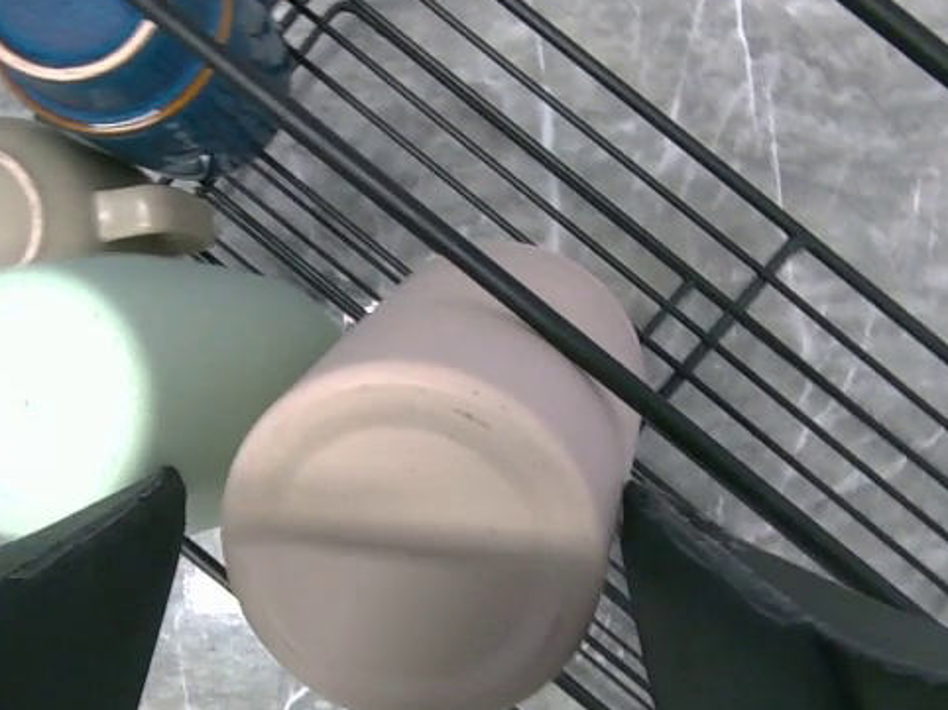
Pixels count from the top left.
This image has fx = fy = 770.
If the camera panned left, would the dark navy mug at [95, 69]'s distance from the centre of the view grow?
A) no
B) yes
Answer: A)
Which side of the dark navy mug would you tap to send it toward the middle of the picture, left or right?
A) right
B) left
Answer: B)
